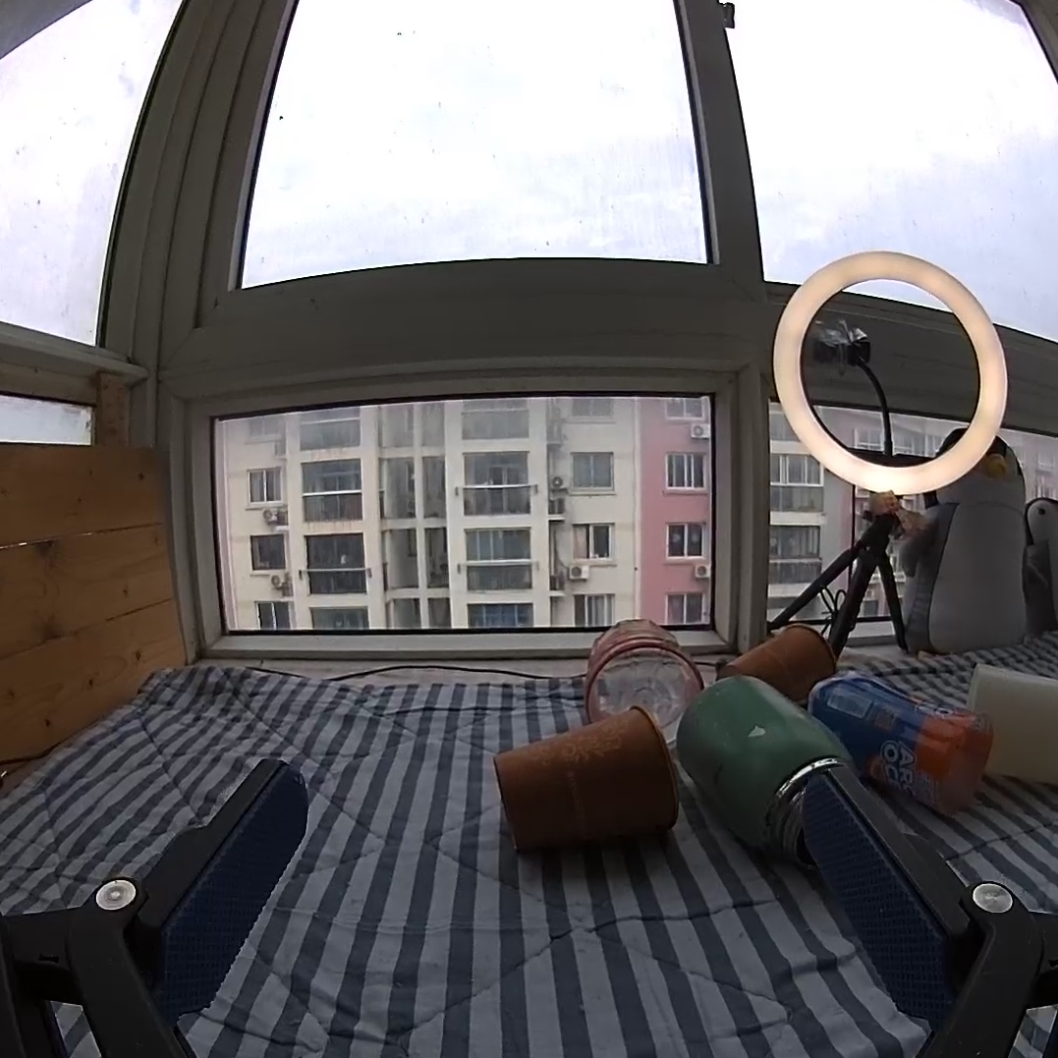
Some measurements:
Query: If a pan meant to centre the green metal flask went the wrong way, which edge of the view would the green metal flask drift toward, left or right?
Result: right
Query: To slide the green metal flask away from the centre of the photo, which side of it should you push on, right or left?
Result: left
